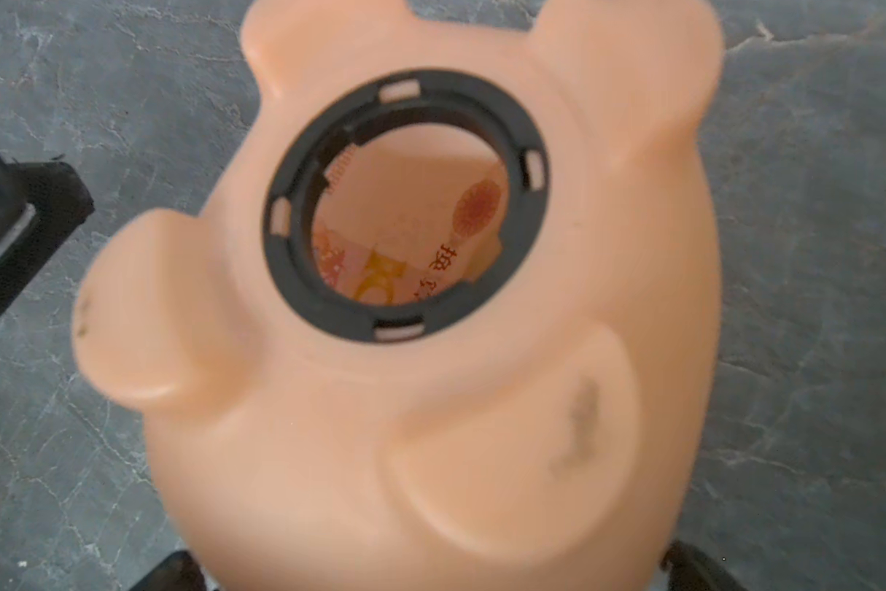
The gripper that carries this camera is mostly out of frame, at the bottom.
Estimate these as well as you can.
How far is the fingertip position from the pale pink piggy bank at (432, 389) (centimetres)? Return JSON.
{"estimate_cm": 5.2}
